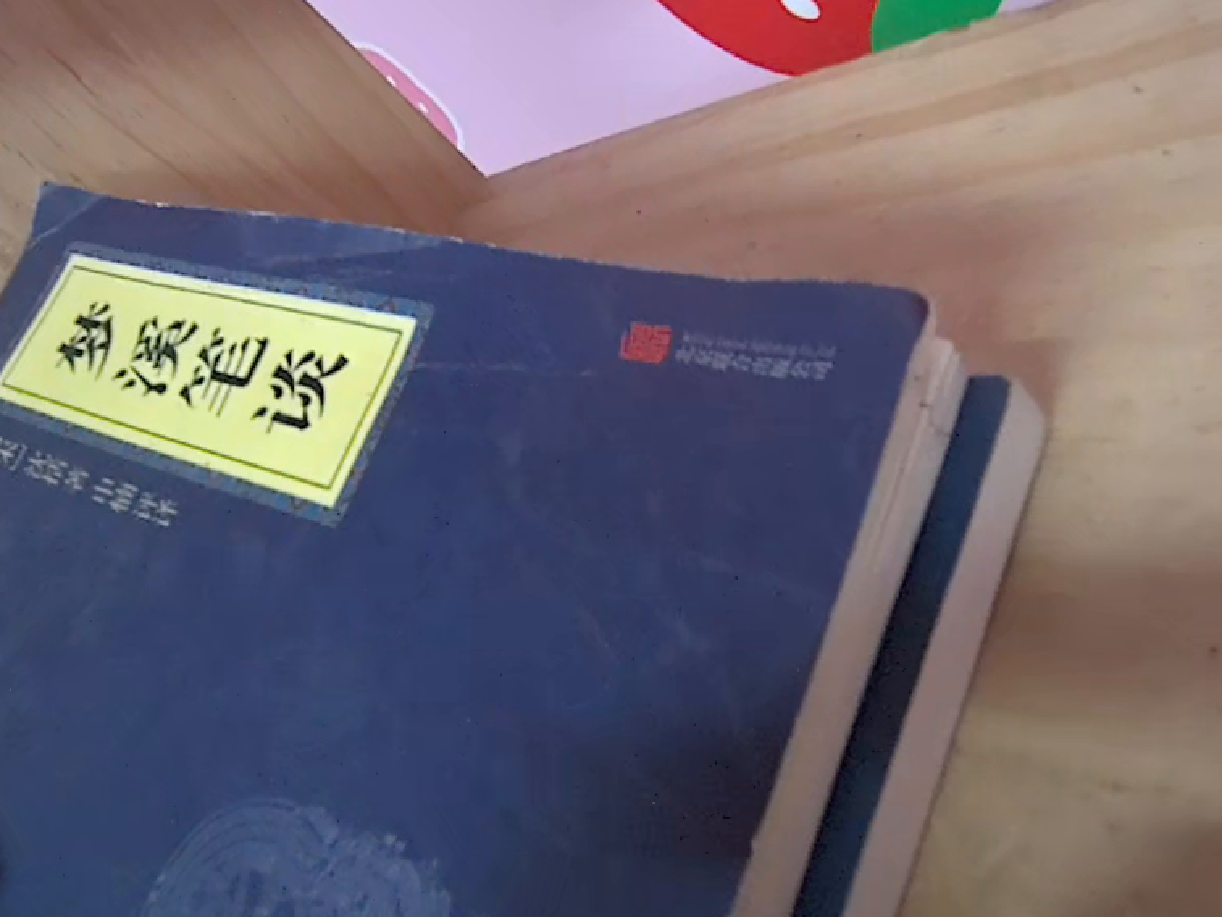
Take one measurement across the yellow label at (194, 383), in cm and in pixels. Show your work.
Physical size: about 3.0 cm
Edge pixels: (171, 457), (227, 284)
Size in the image = sqrt((227 - 171)^2 + (457 - 284)^2) = 182 px
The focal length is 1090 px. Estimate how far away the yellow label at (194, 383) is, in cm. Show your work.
Depth = focal length * physical size / size in the image = 1090 * 3.0 / 182 = 18.0 cm
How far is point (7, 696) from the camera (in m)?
0.168
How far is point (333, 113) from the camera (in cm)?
27.6
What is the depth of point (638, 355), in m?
0.143
